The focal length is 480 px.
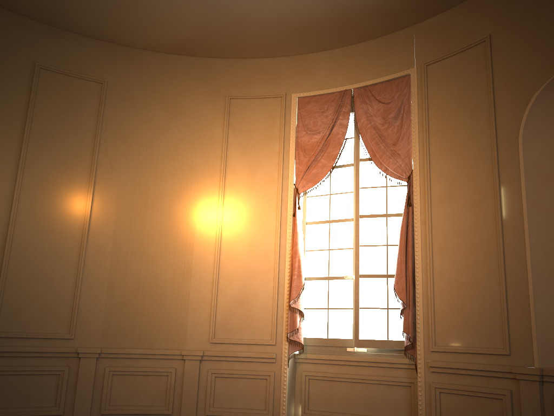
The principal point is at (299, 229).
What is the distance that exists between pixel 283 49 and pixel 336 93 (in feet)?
2.70

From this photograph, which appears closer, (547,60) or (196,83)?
(547,60)

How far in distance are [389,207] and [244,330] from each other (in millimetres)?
1969

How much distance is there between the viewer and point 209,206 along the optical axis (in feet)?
17.4

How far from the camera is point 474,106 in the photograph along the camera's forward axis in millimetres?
4357

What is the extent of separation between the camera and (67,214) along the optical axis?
4950 millimetres

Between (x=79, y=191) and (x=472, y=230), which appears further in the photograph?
(x=79, y=191)

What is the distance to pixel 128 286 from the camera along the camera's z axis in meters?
5.01

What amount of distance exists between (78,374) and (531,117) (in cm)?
474

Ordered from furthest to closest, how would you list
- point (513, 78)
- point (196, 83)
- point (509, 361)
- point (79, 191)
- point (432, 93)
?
point (196, 83) → point (79, 191) → point (432, 93) → point (513, 78) → point (509, 361)

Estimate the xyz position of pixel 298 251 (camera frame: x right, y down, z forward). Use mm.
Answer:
(-3, 220, 4944)

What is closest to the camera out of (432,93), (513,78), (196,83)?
(513,78)

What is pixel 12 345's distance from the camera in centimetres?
452

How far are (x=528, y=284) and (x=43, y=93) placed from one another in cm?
501

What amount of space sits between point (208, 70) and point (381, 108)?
2123 mm

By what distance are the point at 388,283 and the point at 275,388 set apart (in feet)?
5.07

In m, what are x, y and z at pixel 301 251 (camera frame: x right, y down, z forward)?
(0.02, 0.22, 4.97)

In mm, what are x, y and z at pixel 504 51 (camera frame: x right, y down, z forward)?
(1801, -1563, 4207)

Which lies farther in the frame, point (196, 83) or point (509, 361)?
point (196, 83)

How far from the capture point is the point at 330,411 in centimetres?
482

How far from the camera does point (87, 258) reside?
4946mm

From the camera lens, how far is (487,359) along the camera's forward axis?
3880 millimetres

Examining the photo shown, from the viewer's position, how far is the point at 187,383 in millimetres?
4857
